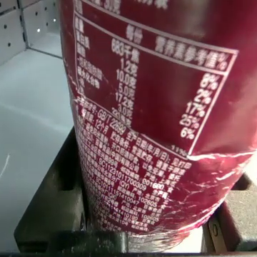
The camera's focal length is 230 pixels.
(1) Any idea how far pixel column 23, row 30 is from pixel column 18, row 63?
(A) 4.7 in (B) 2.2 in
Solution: B
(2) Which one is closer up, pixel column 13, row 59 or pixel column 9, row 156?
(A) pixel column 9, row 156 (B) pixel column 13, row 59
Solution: A
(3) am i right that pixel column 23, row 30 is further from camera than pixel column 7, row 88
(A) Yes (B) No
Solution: A
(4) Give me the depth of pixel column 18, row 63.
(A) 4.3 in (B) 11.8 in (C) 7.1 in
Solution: B
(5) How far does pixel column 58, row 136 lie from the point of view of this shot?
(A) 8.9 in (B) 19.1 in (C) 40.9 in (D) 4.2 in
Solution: A
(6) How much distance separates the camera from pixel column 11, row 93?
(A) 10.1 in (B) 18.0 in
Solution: A
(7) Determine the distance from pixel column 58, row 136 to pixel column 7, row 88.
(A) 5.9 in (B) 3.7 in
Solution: B
